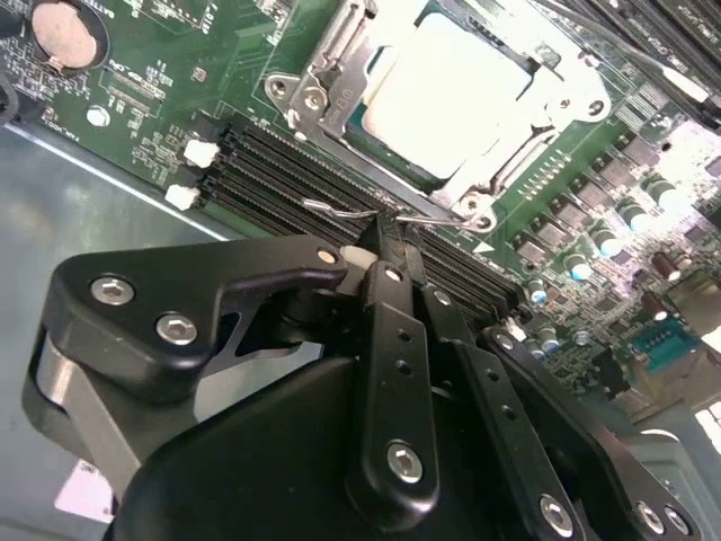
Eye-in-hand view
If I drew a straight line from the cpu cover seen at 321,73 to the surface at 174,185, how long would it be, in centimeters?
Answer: Best guess: 6.6 centimeters.
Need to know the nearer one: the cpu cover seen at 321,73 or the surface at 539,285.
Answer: I'd say the cpu cover seen at 321,73.
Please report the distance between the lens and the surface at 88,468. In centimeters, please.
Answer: It's roughly 10.5 centimeters from the lens.
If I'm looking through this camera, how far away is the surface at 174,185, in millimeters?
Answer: It's 162 millimeters away.
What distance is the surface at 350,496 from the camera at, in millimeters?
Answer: The surface at 350,496 sits about 61 millimeters away.
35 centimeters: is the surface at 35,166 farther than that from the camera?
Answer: no
